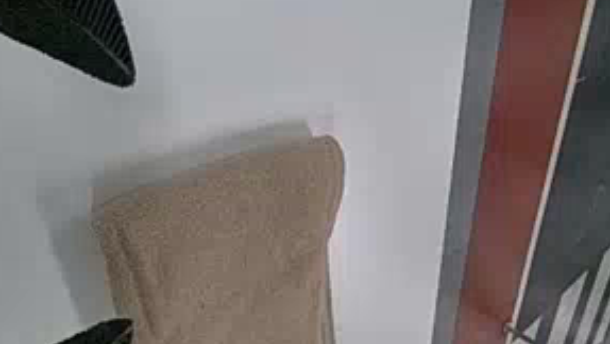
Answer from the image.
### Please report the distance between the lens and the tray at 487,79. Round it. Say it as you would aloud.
not in the image

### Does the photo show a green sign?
no

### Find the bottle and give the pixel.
not visible

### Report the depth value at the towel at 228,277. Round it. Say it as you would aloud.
one foot

